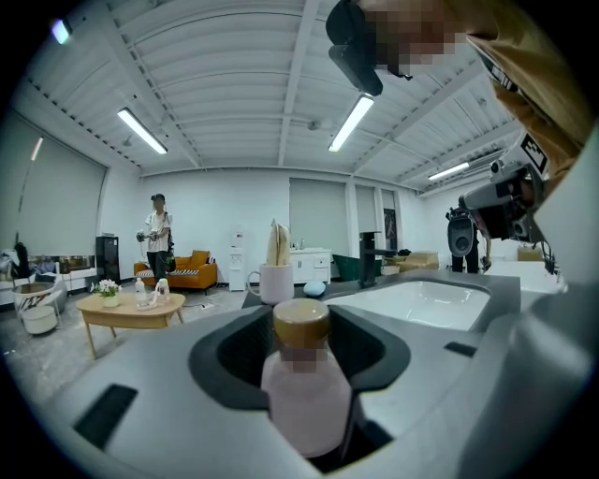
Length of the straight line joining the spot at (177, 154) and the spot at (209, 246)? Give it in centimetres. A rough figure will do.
213
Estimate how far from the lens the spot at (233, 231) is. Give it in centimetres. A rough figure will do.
262
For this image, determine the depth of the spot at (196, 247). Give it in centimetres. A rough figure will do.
263
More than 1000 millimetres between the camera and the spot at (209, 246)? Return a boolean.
True
